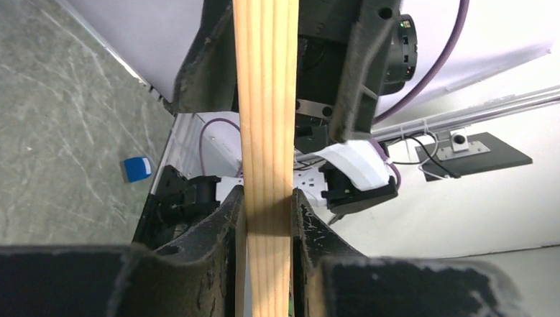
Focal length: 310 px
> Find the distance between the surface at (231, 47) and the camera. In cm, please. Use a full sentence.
The surface at (231, 47) sits 14.7 cm from the camera.
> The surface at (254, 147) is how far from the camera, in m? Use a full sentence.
Measured from the camera, the surface at (254, 147) is 0.112 m away.
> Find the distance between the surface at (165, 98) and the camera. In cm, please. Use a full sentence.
The distance between the lens and the surface at (165, 98) is 76.8 cm.
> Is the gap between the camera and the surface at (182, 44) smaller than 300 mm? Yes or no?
No.
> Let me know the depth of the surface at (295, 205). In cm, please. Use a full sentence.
From the lens, the surface at (295, 205) is about 11.9 cm away.
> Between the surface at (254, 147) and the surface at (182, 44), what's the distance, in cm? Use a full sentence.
The distance from the surface at (254, 147) to the surface at (182, 44) is 63.4 cm.
